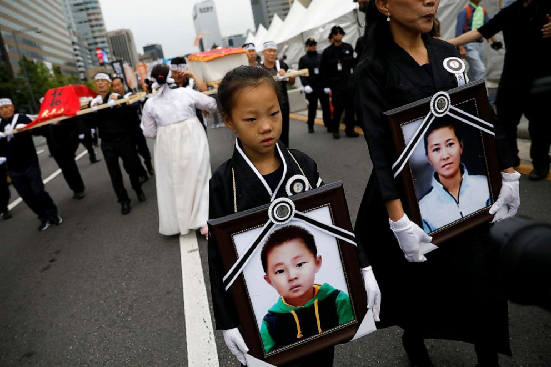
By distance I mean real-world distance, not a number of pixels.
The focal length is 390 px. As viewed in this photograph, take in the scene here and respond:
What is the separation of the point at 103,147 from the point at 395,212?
17.1 feet

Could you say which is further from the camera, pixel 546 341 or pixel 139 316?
pixel 139 316

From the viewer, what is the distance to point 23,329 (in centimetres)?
321

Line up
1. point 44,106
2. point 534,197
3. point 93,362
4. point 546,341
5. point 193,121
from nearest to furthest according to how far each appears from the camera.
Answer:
point 546,341 → point 93,362 → point 534,197 → point 193,121 → point 44,106

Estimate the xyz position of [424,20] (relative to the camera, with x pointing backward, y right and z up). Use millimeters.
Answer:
(-1531, 577, 635)

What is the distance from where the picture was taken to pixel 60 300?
141 inches

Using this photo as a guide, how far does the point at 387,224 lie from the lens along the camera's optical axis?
1.75 metres

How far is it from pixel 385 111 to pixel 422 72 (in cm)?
23

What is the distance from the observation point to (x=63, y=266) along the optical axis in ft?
14.3

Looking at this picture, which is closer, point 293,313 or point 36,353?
point 293,313

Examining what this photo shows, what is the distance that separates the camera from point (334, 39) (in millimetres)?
7543

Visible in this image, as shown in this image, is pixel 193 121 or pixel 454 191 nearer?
pixel 454 191

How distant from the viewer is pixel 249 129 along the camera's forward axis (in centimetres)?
149

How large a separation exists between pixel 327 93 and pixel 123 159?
4338 mm

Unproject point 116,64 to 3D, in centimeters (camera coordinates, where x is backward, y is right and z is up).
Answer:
(-1919, -772, 579)

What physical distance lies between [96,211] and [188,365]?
4615 millimetres

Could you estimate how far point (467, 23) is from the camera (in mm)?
7461

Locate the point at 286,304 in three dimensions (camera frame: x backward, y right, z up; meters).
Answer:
(-1.35, 0.04, -0.41)

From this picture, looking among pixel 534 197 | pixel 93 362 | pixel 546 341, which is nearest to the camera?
pixel 546 341

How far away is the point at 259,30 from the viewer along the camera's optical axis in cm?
3250

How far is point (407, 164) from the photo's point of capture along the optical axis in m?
1.45

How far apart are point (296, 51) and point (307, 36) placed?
533 centimetres

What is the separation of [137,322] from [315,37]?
1679 cm
